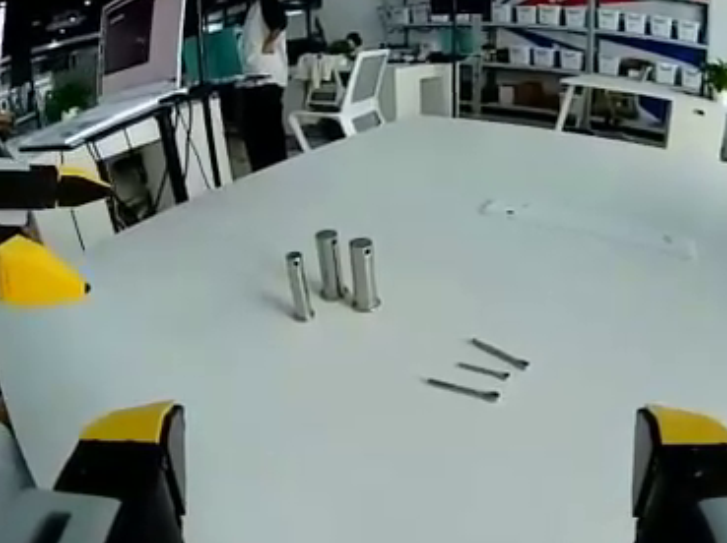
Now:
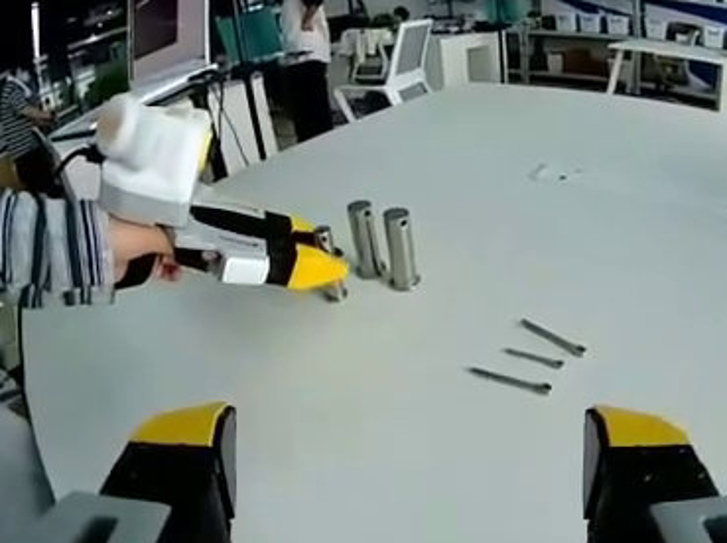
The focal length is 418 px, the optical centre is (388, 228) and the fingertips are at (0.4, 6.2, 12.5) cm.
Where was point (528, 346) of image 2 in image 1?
[478, 361]
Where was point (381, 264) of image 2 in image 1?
[344, 288]
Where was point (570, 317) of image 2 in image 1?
[515, 334]
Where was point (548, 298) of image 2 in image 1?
[495, 319]
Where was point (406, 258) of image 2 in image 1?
[368, 283]
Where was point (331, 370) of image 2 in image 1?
[301, 380]
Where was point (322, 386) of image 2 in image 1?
[292, 394]
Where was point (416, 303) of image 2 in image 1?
[377, 323]
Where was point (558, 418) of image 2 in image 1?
[508, 423]
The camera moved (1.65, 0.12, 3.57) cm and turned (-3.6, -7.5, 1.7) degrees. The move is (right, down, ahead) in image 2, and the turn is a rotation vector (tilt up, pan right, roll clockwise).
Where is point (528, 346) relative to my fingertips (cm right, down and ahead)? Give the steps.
Match in image 1: (478, 361)
Lens distortion: small
With the camera's turn undone = (478, 361) rotated by (3.6, 7.5, -1.7) degrees = (539, 333)
Shift in y = 333 - 346 = -13 px
Pixels from centre = 333 - 228 = 105 px
Depth = (focal length * move down - pixels from centre * move ahead) / shift = (418 * 0.12 - 105 * 3.57) / (-13) = (50.16 - 374.85) / (-13) = -324.69 / (-13) = 25.0 cm
Right of the camera ~ 9.0 cm
Down from the camera ~ 7.6 cm
Offset = (right, down, depth) - fingertips = (9.0, 7.6, 25.0) - (0.4, 6.2, 12.5) = (8.6, 1.4, 12.5) cm
Would closing now pinch that exact spot? no
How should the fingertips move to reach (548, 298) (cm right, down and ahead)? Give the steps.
Match in image 1: (495, 319)
Lens distortion: small
With the camera's turn undone = (495, 319) rotated by (3.6, 7.5, -1.7) degrees = (556, 291)
Shift in x = 556 - 548 = 8 px, too small to triangulate
Depth ~ 29.8 cm
Right of the camera ~ 12.2 cm
Down from the camera ~ 5.3 cm
Offset = (right, down, depth) - fingertips = (12.2, 5.3, 29.8) - (0.4, 6.2, 12.5) = (11.8, -0.9, 17.3) cm
Would closing now pinch that exact spot? no
